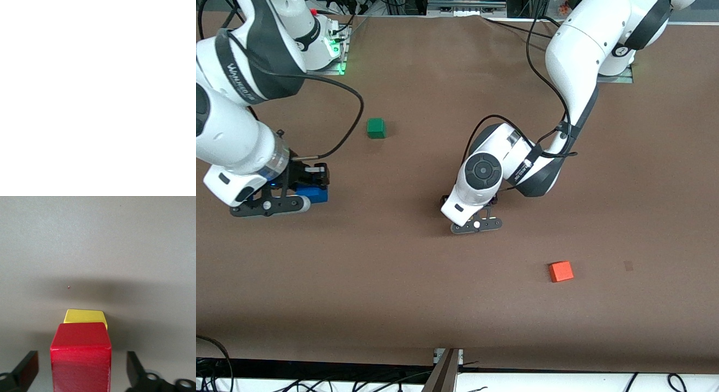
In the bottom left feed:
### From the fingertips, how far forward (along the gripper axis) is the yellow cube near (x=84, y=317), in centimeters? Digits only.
3.1

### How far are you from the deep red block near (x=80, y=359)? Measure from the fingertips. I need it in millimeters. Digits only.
44

